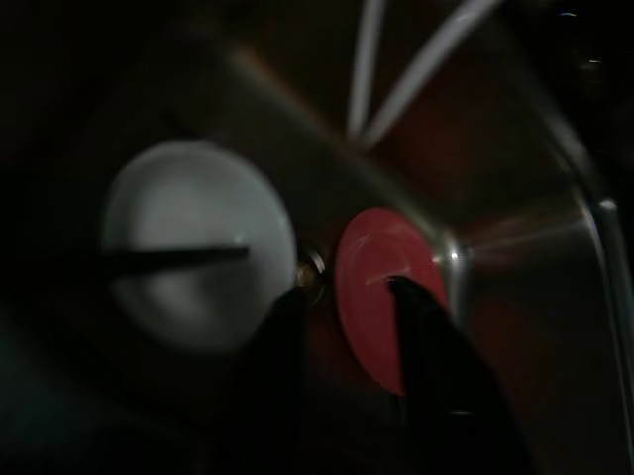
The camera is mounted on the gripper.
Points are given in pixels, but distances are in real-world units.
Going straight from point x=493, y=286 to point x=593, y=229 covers 127 mm.
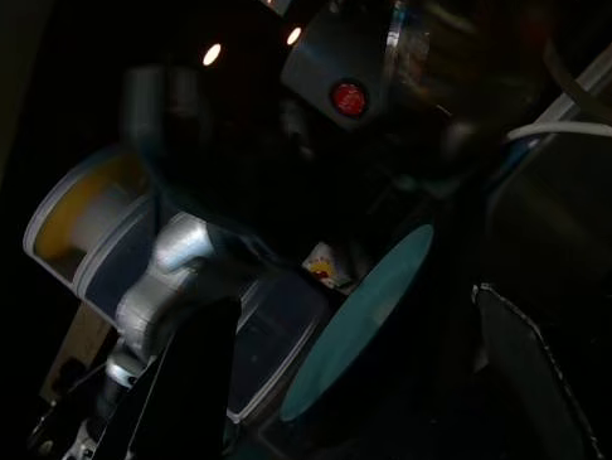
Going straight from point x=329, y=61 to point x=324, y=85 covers 28 mm.
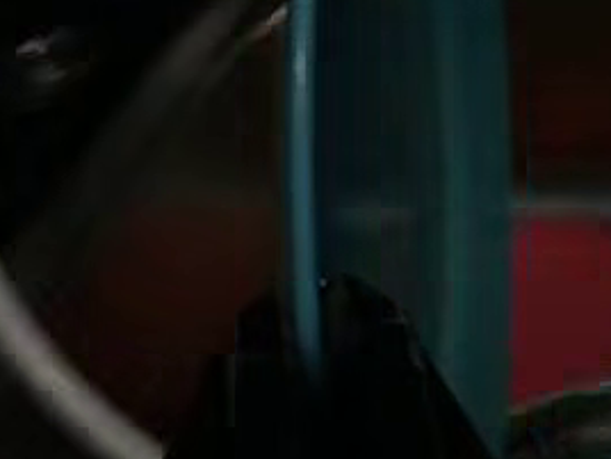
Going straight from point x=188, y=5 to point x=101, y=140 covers 115 mm.
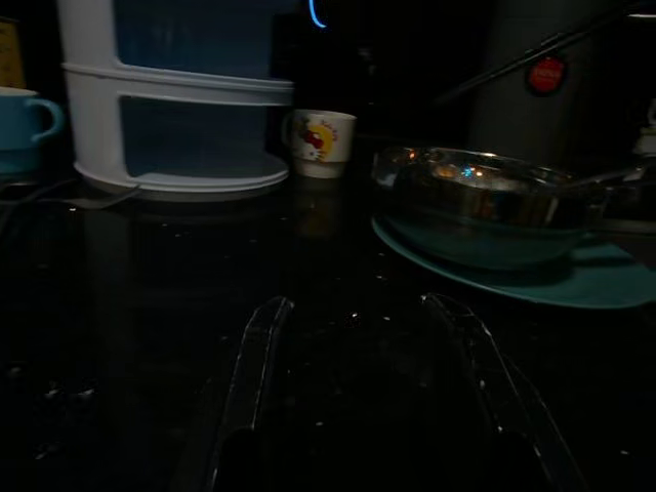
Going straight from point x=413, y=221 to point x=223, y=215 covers 182 mm.
